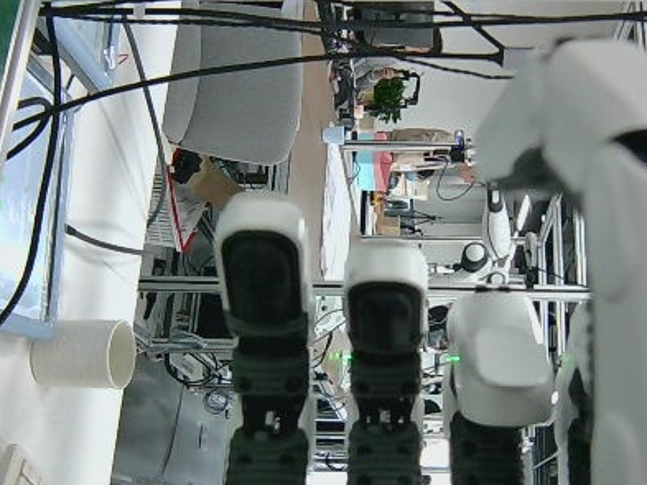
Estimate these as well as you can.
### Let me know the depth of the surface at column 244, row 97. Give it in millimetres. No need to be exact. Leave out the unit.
1915

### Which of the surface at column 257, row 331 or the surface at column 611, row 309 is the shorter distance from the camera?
surface at column 611, row 309

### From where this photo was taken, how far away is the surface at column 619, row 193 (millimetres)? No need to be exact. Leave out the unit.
102

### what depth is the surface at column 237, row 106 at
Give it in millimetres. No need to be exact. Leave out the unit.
1907

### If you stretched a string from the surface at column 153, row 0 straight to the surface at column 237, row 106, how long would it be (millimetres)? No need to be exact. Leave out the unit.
1354

